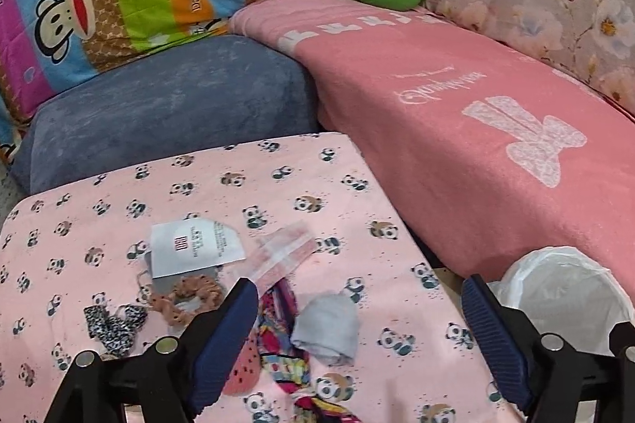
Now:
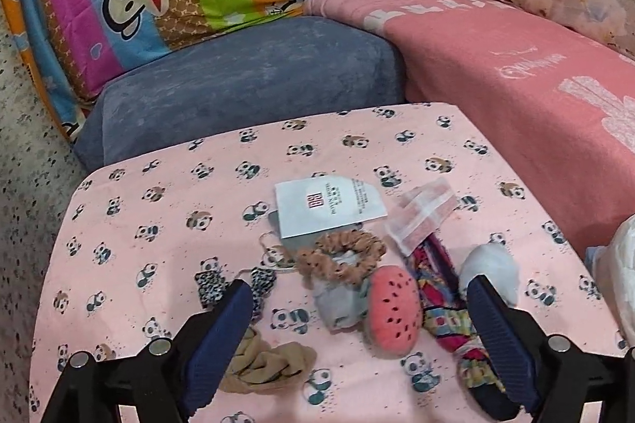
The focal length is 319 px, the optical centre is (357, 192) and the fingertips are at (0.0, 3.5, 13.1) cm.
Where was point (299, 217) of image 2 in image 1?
[167, 259]
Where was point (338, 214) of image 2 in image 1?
[199, 257]
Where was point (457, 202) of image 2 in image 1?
[317, 245]
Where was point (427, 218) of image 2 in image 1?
[277, 264]
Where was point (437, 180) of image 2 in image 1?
[298, 223]
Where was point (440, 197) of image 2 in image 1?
[295, 242]
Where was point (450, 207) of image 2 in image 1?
[307, 250]
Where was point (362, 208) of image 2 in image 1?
[221, 251]
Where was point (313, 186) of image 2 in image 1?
[181, 229]
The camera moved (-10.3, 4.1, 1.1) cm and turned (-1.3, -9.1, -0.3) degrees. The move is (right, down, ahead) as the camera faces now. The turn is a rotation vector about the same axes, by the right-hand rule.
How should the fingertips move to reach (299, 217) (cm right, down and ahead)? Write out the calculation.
In image 1: (167, 259)
Lens distortion: too large to triangulate
Depth: about 32.8 cm
Right of the camera = (x - centre x) * depth / focal length = (299 - 357) * 32.8 / 319 = -6.0 cm
Down from the camera = (y - centre y) * depth / focal length = (217 - 192) * 32.8 / 319 = 2.6 cm
Offset = (right, down, depth) - fingertips = (-6.0, 2.6, 32.8) - (0.0, 3.5, 13.1) = (-6.0, -0.9, 19.7) cm
Is that point where the fingertips would close? no
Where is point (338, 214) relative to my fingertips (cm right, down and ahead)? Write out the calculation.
In image 1: (199, 257)
Lens distortion: too large to triangulate
Depth: about 33.2 cm
Right of the camera = (x - centre x) * depth / focal length = (338 - 357) * 33.2 / 319 = -2.0 cm
Down from the camera = (y - centre y) * depth / focal length = (214 - 192) * 33.2 / 319 = 2.3 cm
Offset = (right, down, depth) - fingertips = (-2.0, 2.3, 33.2) - (0.0, 3.5, 13.1) = (-2.0, -1.2, 20.1) cm
Is that point where the fingertips would close? no
